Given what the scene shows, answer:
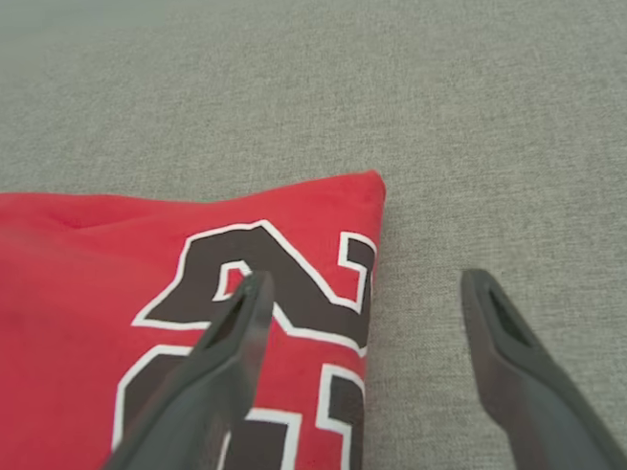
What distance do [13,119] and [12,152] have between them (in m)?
0.04

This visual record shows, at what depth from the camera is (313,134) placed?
0.23 m

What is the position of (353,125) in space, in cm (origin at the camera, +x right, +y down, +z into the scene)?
(1.9, -5.1, 22.3)

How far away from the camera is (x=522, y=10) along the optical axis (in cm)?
24.9

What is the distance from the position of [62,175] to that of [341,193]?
167 mm

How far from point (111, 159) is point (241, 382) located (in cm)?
20.3

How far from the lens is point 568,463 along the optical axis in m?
0.06

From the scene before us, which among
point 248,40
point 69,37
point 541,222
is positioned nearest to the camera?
point 541,222

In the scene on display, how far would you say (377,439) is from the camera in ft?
0.48

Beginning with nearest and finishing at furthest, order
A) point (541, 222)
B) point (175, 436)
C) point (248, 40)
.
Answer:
1. point (175, 436)
2. point (541, 222)
3. point (248, 40)

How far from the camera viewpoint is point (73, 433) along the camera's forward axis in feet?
0.44

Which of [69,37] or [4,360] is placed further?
[69,37]

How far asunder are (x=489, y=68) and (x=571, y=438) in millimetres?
201

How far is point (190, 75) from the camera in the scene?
283mm

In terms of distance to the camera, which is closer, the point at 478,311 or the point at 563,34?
the point at 478,311

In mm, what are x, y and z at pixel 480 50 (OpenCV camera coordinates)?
(85, -94, 235)

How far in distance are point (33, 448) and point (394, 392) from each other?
10.9 centimetres

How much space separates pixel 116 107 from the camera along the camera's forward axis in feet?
0.92

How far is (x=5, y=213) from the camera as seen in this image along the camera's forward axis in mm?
211

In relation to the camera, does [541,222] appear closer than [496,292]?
No

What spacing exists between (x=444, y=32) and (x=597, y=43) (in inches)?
2.98

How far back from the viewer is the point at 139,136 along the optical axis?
0.26 meters

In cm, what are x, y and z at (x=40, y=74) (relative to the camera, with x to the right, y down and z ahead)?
(-18.5, -11.0, 33.5)
